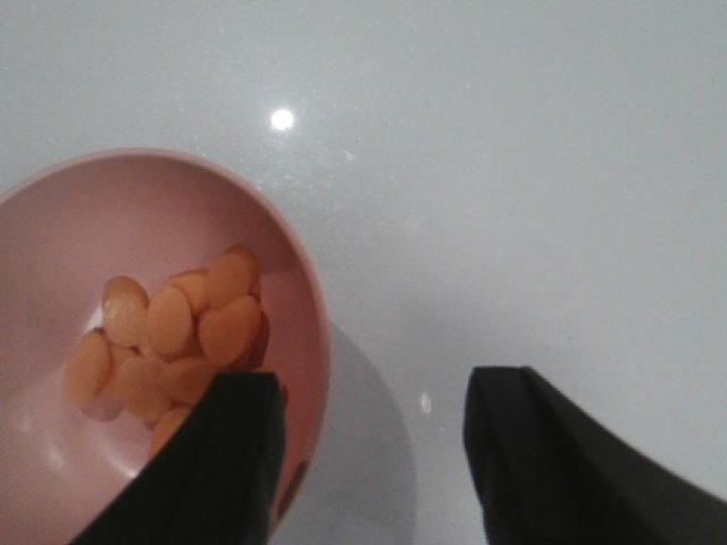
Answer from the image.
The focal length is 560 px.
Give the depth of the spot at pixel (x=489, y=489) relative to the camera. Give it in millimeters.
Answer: I'd estimate 95 millimeters.
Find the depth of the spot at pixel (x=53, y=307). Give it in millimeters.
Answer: About 210 millimeters from the camera.
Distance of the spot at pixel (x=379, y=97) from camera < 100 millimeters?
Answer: No
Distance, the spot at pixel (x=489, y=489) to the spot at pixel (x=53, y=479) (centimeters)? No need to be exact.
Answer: Roughly 17 centimeters in a straight line.
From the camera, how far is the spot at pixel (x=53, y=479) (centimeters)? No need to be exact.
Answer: 20 centimeters from the camera.
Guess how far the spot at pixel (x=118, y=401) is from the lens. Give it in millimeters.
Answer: That's 214 millimeters.
